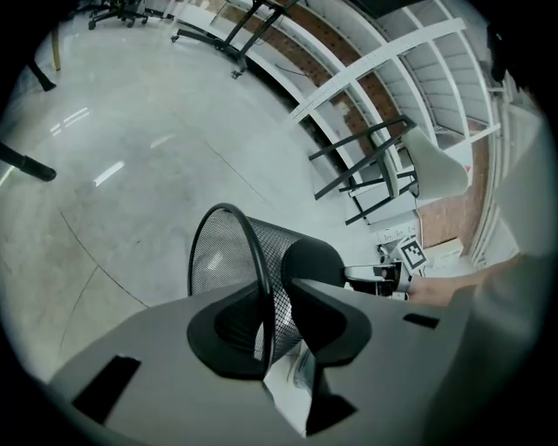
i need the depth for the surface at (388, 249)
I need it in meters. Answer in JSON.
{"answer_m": 1.817}
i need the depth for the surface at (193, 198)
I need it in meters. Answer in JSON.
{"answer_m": 0.273}
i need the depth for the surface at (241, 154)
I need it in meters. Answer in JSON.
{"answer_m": 0.428}
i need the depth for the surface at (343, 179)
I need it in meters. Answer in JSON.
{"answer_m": 0.597}
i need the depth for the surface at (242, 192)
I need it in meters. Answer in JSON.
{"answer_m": 0.379}
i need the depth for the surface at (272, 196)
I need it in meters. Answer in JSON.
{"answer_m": 0.463}
